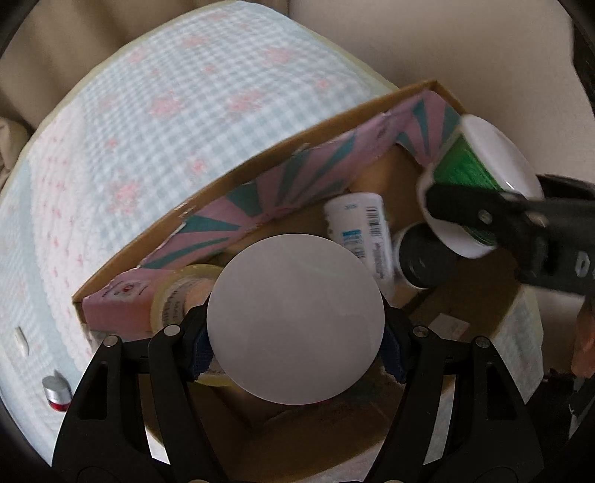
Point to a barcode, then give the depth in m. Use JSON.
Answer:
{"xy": [373, 221], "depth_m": 0.151}

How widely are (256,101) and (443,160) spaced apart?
7.77 inches

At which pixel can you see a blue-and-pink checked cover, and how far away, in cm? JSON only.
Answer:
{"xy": [156, 104], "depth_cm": 21.4}

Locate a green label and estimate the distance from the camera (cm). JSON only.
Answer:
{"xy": [465, 164], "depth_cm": 7.8}

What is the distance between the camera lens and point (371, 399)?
0.110m

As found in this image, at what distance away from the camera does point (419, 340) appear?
0.214 feet

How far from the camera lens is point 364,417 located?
0.099 metres

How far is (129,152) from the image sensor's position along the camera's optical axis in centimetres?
20.1

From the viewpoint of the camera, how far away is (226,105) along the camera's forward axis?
0.214m

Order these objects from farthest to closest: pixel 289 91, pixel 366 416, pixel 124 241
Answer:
pixel 289 91, pixel 124 241, pixel 366 416

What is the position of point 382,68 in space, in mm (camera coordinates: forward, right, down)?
(386, 191, -359)

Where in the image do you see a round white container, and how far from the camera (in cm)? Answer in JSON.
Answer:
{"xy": [296, 320], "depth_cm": 7.3}

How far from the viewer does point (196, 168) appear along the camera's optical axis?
19.9 cm

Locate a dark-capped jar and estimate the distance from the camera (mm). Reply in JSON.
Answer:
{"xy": [424, 260], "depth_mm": 146}

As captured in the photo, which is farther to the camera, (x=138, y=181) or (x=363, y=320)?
(x=138, y=181)

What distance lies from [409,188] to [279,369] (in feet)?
0.639

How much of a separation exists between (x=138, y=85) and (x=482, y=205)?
15.58 inches

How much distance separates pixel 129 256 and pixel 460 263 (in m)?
0.256

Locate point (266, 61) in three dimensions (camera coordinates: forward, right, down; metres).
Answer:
(0.230, -0.038, -0.215)

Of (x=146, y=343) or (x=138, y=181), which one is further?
(x=138, y=181)

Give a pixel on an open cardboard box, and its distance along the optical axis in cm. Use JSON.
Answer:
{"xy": [260, 164], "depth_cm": 10.8}

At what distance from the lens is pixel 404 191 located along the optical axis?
198 millimetres

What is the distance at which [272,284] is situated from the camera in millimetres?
78
